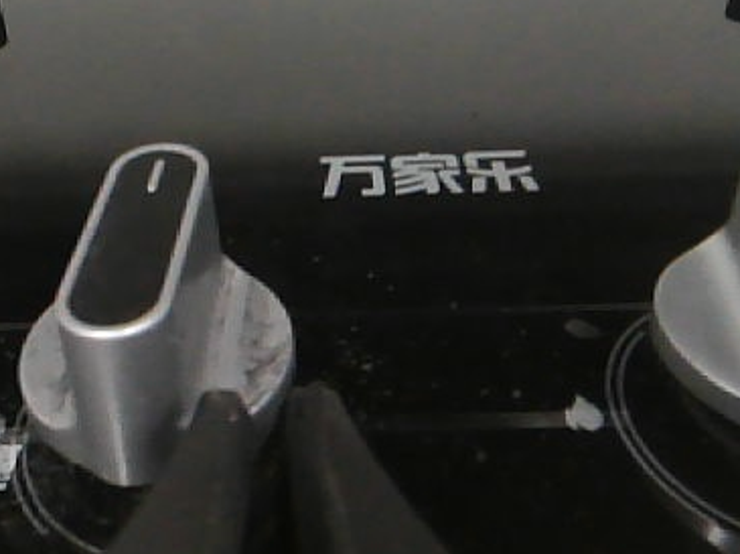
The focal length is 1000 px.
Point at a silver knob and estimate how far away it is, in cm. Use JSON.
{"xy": [159, 321], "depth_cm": 13.4}
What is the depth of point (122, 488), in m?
0.158
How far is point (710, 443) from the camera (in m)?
0.158
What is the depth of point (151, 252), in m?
0.143
